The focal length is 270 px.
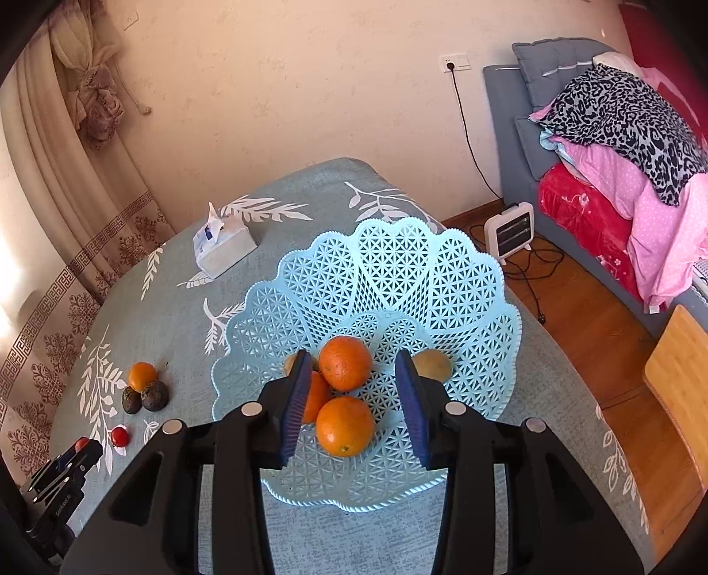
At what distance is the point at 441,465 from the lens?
6.5 cm

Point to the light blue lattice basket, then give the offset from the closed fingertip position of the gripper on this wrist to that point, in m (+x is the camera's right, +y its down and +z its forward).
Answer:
(398, 265), offset (0.039, -0.058, 0.099)

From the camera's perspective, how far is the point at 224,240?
368 mm

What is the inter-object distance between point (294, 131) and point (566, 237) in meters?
1.316

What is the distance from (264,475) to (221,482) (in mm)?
100

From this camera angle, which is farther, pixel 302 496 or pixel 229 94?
pixel 229 94

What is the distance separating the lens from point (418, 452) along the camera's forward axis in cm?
7.1

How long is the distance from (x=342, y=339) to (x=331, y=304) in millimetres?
68

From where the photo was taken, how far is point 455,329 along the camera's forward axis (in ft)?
0.592

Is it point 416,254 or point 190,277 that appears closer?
point 416,254

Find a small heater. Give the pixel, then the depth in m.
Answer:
(508, 232), 1.074 m

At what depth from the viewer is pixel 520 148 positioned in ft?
3.362

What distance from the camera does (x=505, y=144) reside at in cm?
110.5

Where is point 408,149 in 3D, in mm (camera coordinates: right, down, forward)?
(271, -659, 1137)

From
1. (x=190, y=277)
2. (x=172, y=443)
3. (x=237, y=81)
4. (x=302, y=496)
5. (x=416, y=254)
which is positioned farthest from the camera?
(x=237, y=81)

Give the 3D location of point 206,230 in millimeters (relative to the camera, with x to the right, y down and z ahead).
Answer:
(-248, -103, 415)

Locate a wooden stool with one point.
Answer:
(682, 376)

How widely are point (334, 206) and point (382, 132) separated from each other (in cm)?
88.9

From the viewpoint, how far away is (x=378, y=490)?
4.18 inches

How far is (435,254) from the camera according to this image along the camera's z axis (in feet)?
0.659
